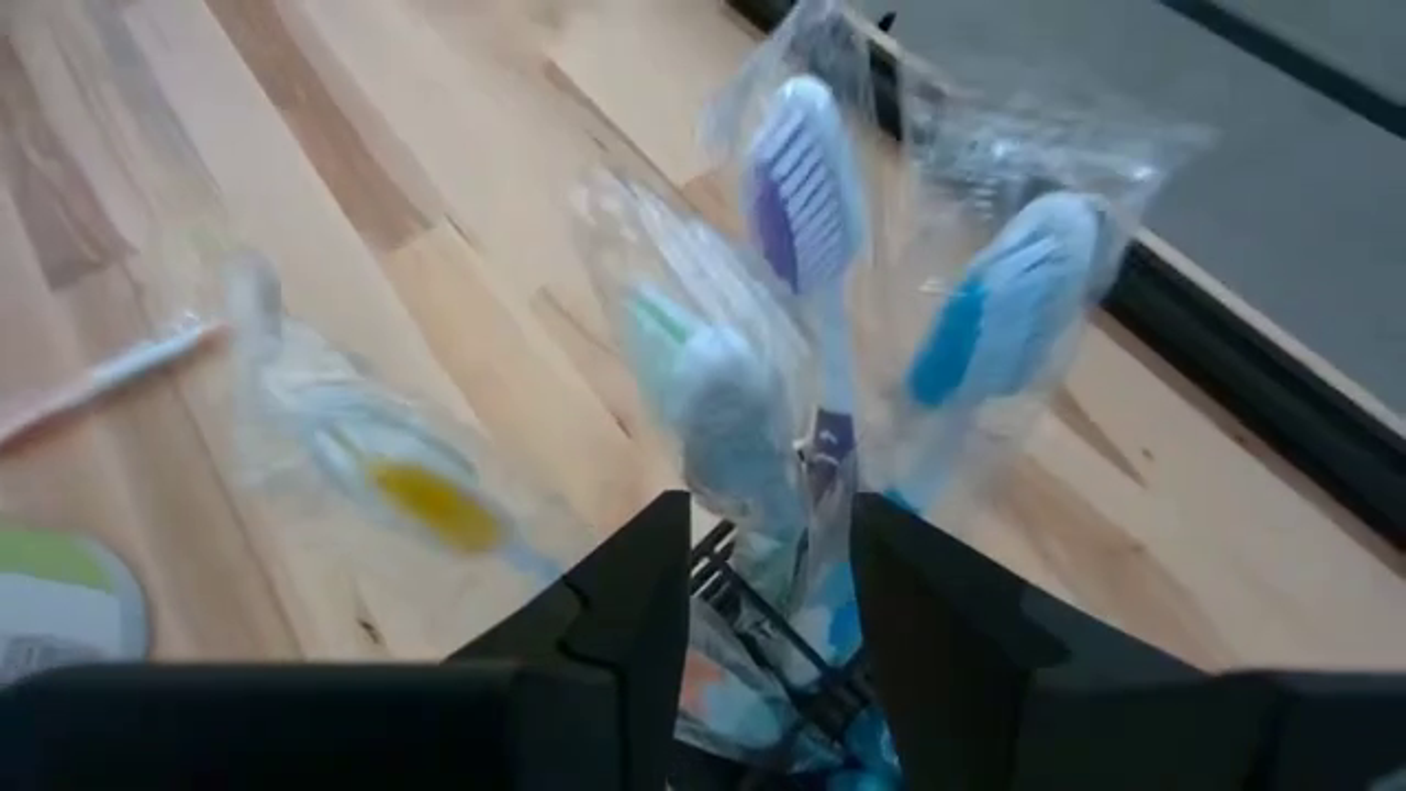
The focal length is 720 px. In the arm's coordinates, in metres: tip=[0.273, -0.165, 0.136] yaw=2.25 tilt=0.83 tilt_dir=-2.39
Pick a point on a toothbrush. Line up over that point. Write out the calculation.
Toothbrush: pixel (802, 198)
Where the gripper would land: (767, 651)
Gap right in the picture ~ 0.006 m
Gap up in the picture ~ 0.040 m
Picture right, in the arm's axes = (cos(yaw), sin(yaw)) = (cos(2.25), sin(2.25)) = (-0.628, 0.778)
Picture up, in the arm's axes = (-sin(yaw), cos(yaw)) = (-0.778, -0.628)
Move = gap right * picture right + gap up * picture up = 0.006 * (-0.628, 0.778) + 0.040 * (-0.778, -0.628) = (-0.035, -0.020) m
Goal = tip + move = (0.273, -0.165) + (-0.035, -0.020) = (0.238, -0.185) m
Length of the move = sqrt((-0.035)**2 + (-0.020)**2) = 0.040 m
Lined up to begin with (within 0.02 m)? 0.040 >= 0.02, so no
